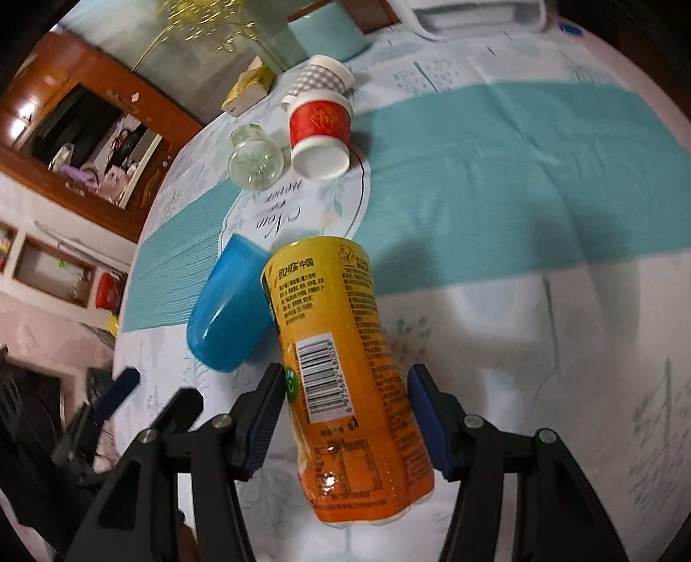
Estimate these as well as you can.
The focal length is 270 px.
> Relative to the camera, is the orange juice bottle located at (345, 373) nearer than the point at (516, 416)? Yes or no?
yes
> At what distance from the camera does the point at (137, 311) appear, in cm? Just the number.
40.4
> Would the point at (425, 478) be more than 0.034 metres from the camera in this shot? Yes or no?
yes
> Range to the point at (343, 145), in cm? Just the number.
21.3
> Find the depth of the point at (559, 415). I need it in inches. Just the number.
4.1
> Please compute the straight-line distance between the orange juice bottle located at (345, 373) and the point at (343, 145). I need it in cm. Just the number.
19.3
